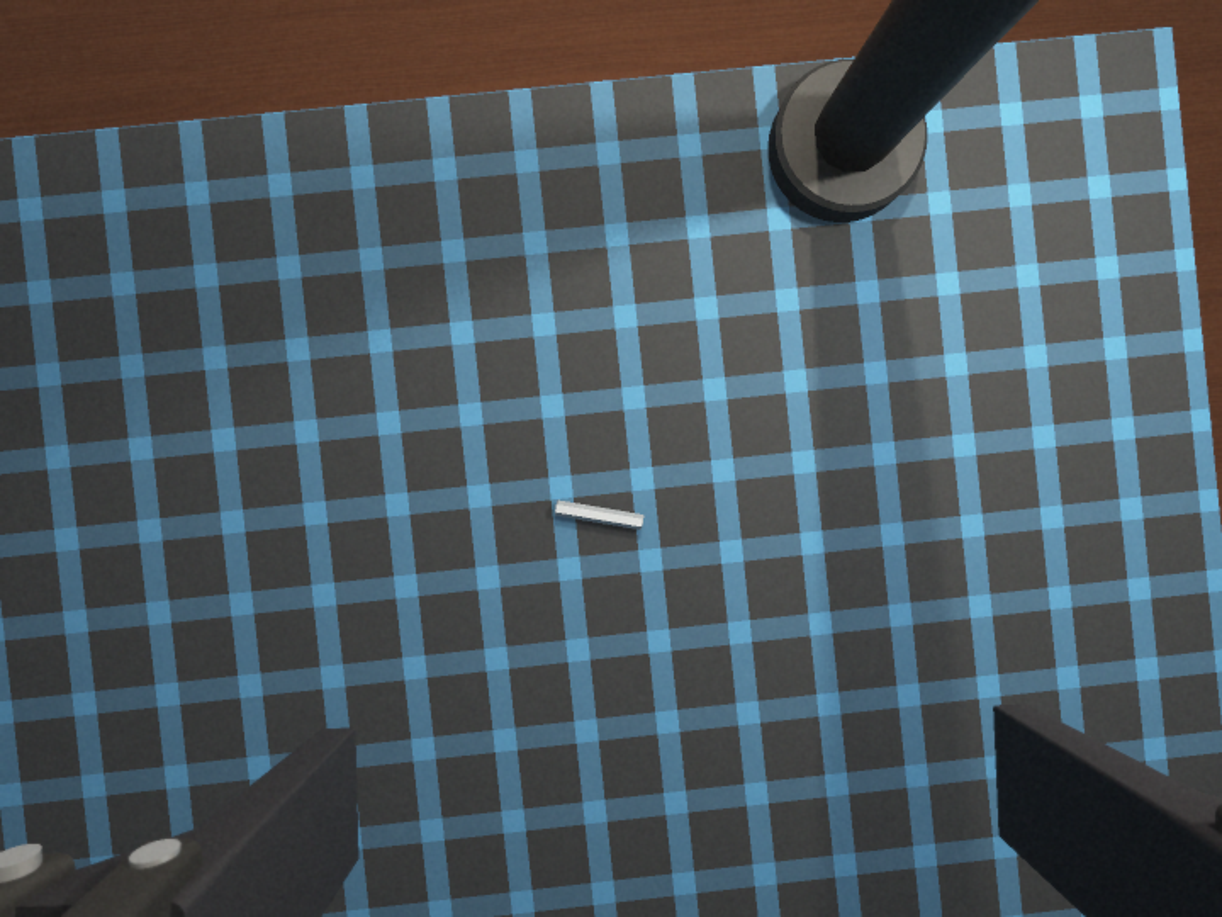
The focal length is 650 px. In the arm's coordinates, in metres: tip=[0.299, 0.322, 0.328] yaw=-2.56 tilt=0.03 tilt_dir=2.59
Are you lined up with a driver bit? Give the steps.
Driver bit: pixel (599, 515)
Going straight down, the gripper lands at: (622, 546)
Gap right in the picture ≈ -0.013 m
Gap up in the picture ≈ 0.020 m
Picture right, in the arm's axes = (cos(yaw), sin(yaw)) = (cos(-2.56), sin(-2.56)) = (-0.836, -0.549)
Picture up, in the arm's axes = (-sin(yaw), cos(yaw)) = (0.549, -0.836)
Move = gap right × picture right + gap up × picture up = -0.013 × (-0.836, -0.549) + 0.020 × (0.549, -0.836) = (0.022, -0.010) m
Goal = tip + move = (0.299, 0.322) + (0.022, -0.010) = (0.321, 0.312) m
Distance to move = √(0.022² + (-0.010)²) = 0.024 m
Lined up (within 0.02 m)? 0.024 ≥ 0.02, so no
